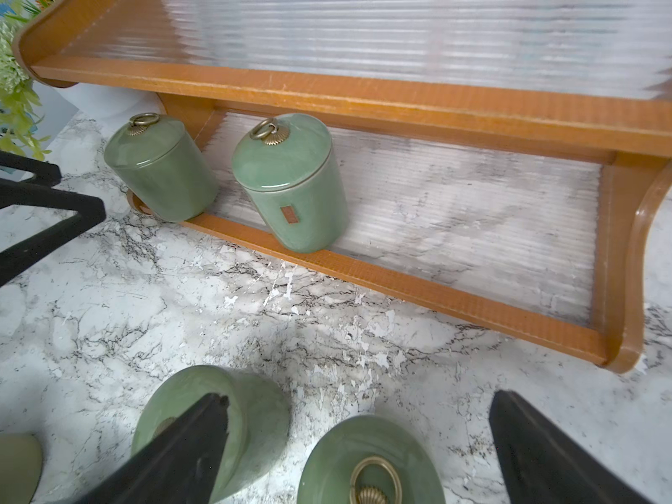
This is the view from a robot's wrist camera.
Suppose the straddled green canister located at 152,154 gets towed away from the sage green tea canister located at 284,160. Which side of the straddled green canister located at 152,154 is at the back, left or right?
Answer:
right
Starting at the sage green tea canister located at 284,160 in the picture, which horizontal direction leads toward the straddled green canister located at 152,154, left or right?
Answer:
left
